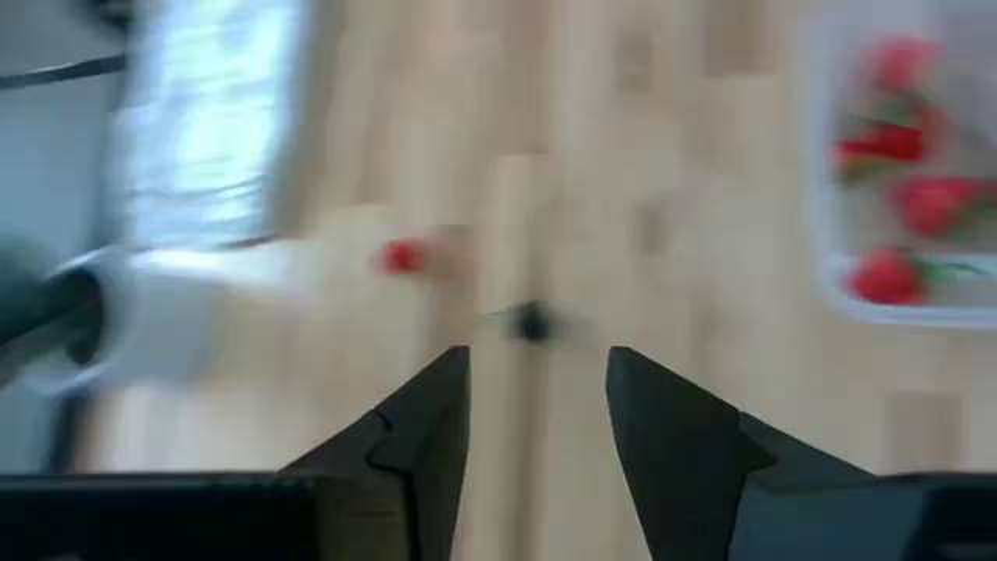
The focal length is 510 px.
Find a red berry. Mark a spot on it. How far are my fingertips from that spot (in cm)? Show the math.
Where the fingertips would meet: at (548, 373), depth ~ 11.0 cm
Red berry: at (888, 279), depth ~ 24.5 cm
Forward = object depth - fingertip depth = 24.5 - 11.0 = 13.5 cm
Right of the fingertips ~ 18.0 cm
Down from the fingertips ~ -2.2 cm
Distance = sqrt(forward**2 + right**2 + down**2) = sqrt(13.5**2 + 18.0**2 + (-2.2)**2) = 22.6 cm
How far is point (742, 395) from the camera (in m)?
0.280
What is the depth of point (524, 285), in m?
0.333
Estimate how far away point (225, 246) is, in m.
0.421
